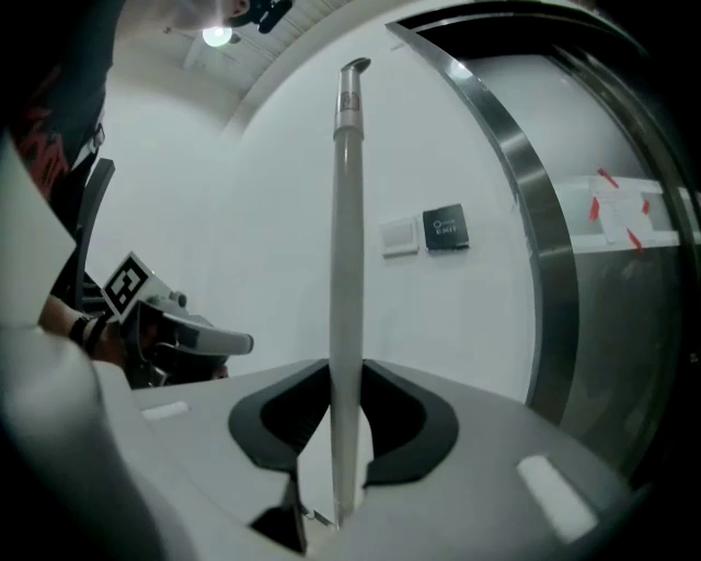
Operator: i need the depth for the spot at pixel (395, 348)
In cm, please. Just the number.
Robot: 35.7
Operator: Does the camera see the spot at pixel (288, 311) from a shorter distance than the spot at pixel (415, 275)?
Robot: No
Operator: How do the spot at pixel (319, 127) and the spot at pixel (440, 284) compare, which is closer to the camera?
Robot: spot at pixel (440, 284)
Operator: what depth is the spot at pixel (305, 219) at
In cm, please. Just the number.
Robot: 59.2
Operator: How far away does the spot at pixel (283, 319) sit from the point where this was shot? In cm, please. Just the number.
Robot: 60.7
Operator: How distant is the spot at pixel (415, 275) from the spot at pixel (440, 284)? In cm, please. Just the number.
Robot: 5.8
